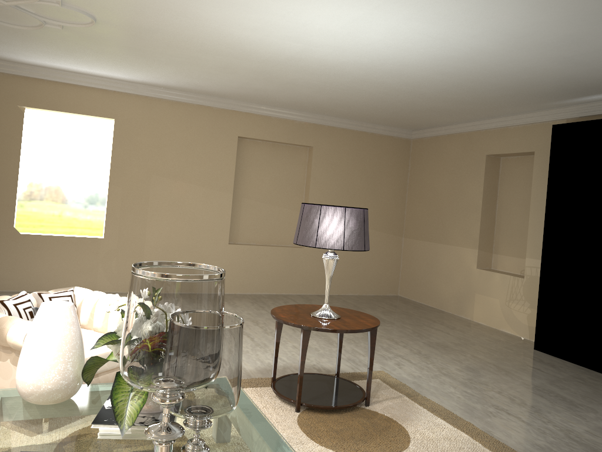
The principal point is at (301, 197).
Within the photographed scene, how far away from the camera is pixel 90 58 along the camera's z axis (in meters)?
4.92

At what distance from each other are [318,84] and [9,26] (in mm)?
2677

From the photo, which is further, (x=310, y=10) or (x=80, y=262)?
(x=80, y=262)

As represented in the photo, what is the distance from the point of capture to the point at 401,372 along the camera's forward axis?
152 inches

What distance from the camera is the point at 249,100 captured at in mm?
6314

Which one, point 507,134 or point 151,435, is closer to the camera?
point 151,435

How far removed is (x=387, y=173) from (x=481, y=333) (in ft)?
8.77

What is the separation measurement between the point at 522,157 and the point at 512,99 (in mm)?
1092

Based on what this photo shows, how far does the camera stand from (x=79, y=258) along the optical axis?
18.8 ft

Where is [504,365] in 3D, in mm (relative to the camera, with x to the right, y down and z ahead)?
(1687, 1383, 4312)

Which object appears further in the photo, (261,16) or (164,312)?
(261,16)

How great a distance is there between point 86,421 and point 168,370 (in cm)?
624

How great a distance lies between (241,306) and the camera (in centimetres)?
574

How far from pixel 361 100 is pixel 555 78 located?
2.05 m

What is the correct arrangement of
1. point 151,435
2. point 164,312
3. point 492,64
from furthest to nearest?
point 492,64 > point 151,435 > point 164,312

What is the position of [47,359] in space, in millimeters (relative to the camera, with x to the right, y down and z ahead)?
(-967, 614, 1984)

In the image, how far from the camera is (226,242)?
639cm

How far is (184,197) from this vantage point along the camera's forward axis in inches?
243

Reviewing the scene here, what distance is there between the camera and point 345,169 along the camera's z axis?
704 centimetres

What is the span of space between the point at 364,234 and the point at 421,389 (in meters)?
1.25

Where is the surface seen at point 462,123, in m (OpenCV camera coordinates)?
(2.02, -0.93, 6.48)

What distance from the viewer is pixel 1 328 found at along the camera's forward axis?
232 cm

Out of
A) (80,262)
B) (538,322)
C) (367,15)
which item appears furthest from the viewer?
(80,262)
